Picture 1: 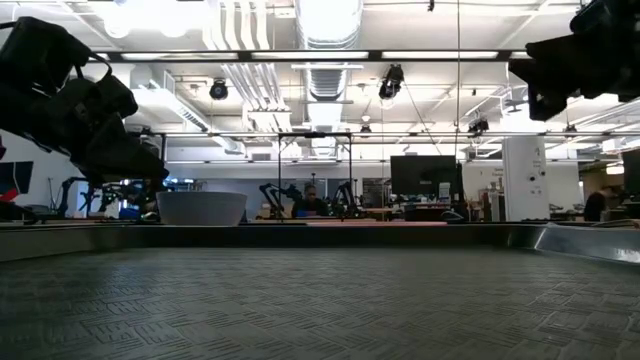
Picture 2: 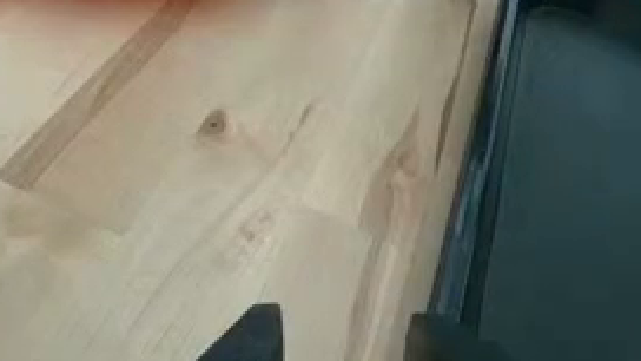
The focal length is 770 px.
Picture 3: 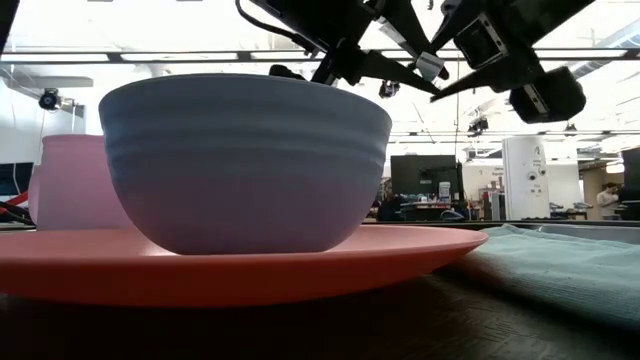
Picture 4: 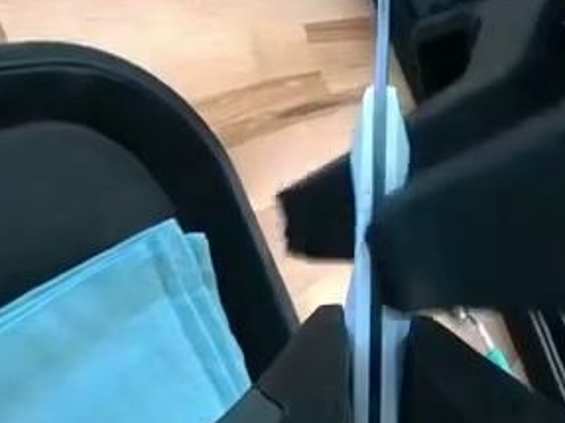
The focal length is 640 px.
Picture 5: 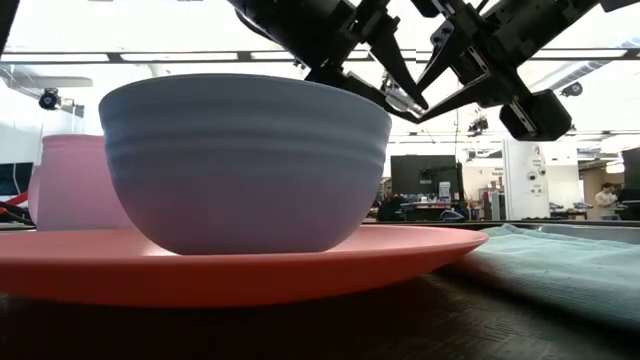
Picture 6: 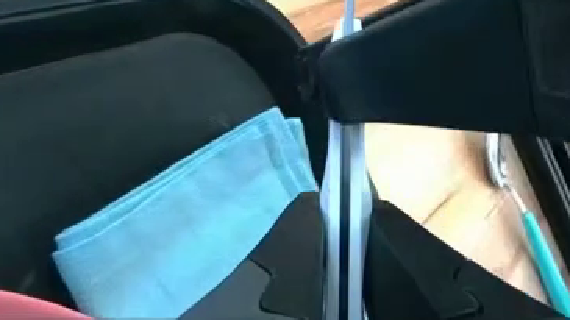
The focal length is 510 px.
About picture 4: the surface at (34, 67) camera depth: 215 mm
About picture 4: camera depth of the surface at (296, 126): 345 mm
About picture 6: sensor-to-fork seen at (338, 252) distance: 91 mm
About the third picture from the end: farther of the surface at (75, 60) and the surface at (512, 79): the surface at (75, 60)
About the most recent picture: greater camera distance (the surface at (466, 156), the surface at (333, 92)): the surface at (466, 156)
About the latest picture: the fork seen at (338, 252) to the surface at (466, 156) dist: 322 mm
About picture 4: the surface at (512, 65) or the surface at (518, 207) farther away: the surface at (512, 65)
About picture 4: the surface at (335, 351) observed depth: 86 mm
